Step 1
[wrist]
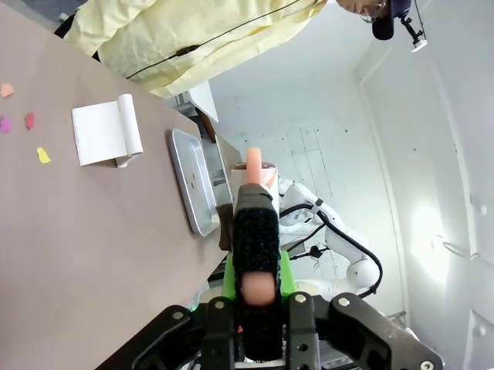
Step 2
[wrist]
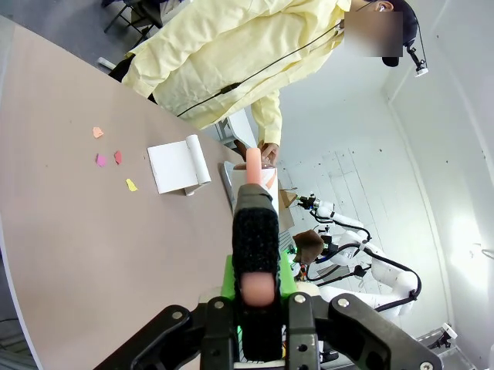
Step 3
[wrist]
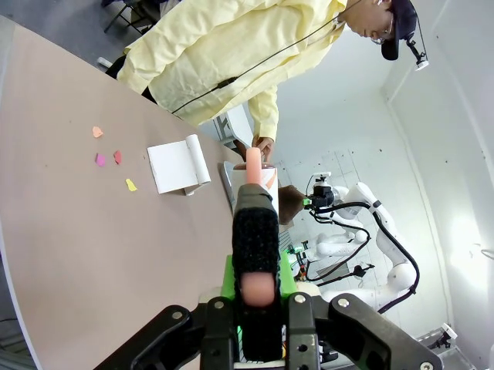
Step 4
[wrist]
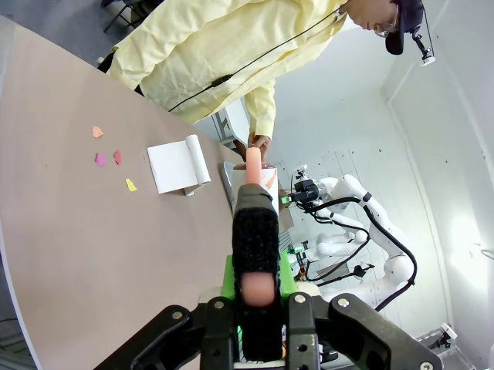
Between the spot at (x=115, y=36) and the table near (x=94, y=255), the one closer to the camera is the table near (x=94, y=255).
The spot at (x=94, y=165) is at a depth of 0.38 m.
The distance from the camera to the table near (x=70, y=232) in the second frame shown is 0.30 m.
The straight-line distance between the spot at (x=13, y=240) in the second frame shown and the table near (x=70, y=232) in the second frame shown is 0.09 m.
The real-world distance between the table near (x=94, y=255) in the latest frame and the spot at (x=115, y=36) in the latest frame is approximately 2.73 m.
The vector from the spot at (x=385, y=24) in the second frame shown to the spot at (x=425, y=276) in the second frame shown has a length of 3.77 m.
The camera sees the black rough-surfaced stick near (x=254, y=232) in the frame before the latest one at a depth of 0.10 m.
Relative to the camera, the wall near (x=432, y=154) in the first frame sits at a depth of 2.28 m.
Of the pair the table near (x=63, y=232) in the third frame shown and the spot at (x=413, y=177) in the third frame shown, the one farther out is the spot at (x=413, y=177) in the third frame shown.
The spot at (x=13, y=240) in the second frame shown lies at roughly 0.21 m from the camera.
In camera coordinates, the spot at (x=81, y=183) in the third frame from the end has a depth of 0.34 m.
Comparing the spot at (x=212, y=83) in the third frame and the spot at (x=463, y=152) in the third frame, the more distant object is the spot at (x=463, y=152) in the third frame.
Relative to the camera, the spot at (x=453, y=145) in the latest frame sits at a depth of 2.26 m.
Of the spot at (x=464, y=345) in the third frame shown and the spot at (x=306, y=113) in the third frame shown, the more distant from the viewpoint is the spot at (x=306, y=113) in the third frame shown.
